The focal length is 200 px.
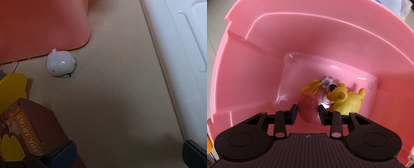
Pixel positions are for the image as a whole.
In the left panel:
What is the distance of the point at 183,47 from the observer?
0.643ft

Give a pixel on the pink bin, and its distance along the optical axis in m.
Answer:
[13,12], 0.153 m

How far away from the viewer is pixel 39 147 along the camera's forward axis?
14.7 cm

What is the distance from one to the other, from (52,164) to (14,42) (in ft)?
0.527

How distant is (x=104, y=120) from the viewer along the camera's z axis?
207 millimetres

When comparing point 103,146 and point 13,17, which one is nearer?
point 13,17

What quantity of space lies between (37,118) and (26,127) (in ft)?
0.059

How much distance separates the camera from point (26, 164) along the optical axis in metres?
0.081

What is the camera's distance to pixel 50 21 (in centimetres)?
17.8

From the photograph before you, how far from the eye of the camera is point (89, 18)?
25.5 centimetres

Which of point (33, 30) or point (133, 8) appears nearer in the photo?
point (33, 30)

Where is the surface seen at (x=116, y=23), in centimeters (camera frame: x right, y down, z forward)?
(1.5, -7.6, 24.3)

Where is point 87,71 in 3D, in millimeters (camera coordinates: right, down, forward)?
(-19, -14, 229)

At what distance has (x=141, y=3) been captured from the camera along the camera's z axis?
0.242 meters

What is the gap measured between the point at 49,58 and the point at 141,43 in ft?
0.349

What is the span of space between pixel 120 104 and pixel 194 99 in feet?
0.249

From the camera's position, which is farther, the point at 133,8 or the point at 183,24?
the point at 133,8

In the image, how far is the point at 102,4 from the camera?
25.9 centimetres
